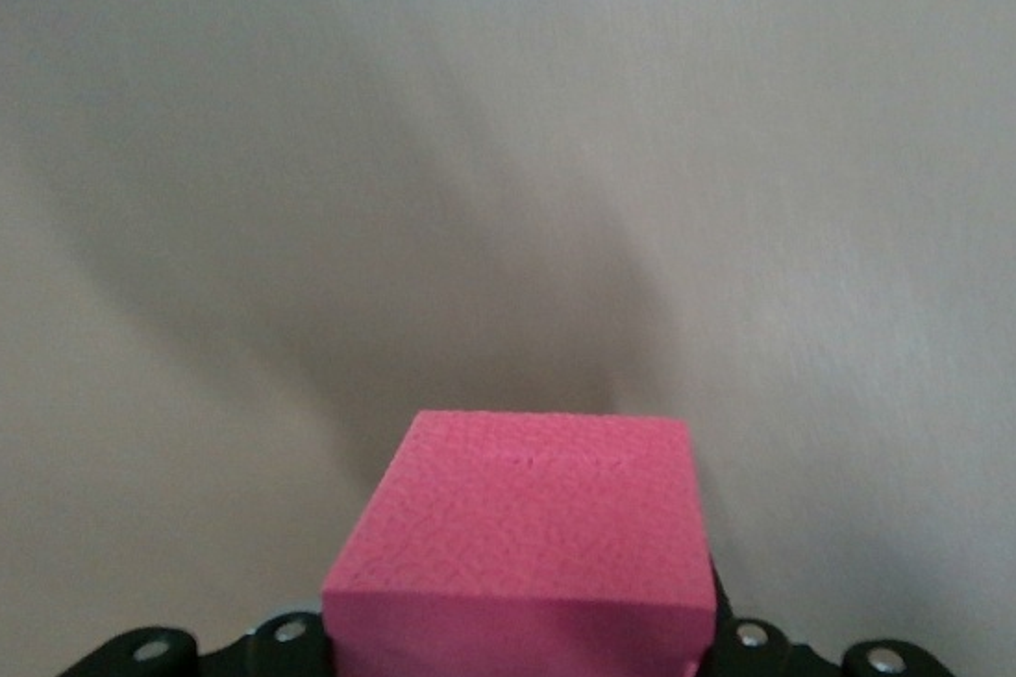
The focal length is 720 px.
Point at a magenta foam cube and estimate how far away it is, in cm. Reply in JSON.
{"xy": [519, 587], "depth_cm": 10.8}
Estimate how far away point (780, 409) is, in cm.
19.6
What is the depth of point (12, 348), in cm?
20.7
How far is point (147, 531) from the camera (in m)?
0.219
